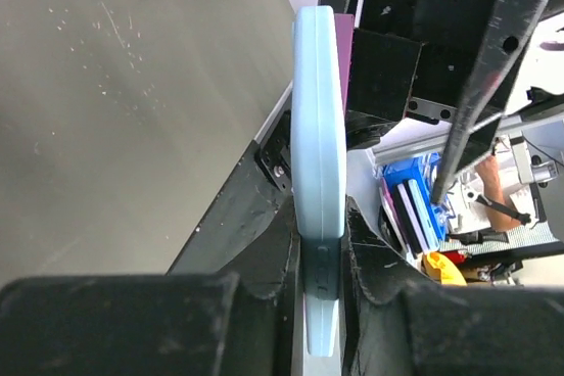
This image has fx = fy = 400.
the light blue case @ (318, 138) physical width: 0.012 m
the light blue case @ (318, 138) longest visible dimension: 0.112 m
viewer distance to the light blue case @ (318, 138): 0.088 m
